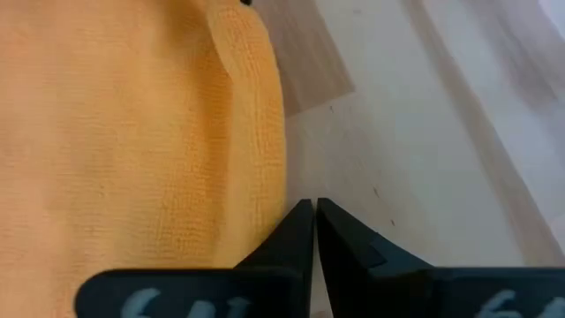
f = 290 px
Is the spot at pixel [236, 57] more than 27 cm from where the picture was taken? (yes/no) No
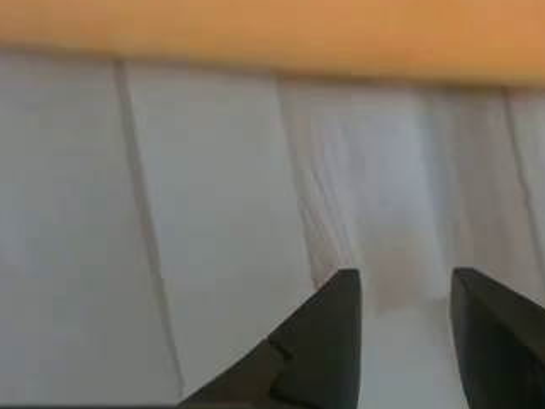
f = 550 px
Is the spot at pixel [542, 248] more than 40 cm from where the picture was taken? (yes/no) No
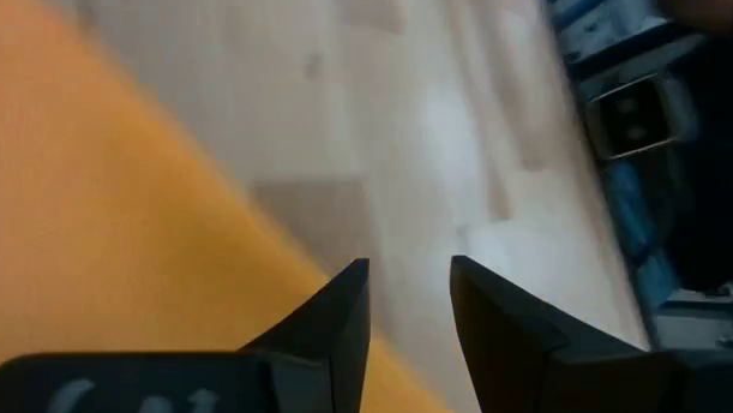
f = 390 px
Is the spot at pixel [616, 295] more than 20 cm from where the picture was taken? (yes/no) Yes
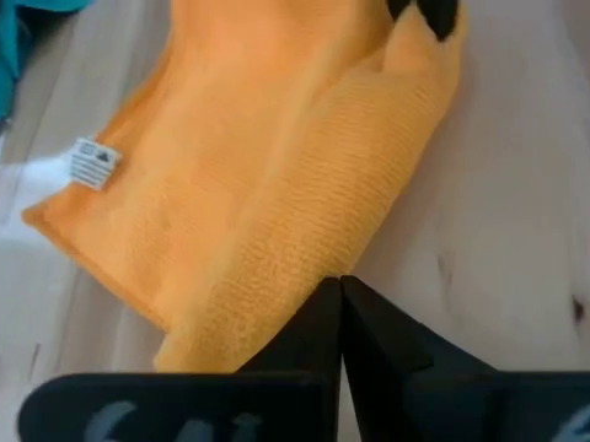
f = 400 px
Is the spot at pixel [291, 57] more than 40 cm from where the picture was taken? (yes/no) No
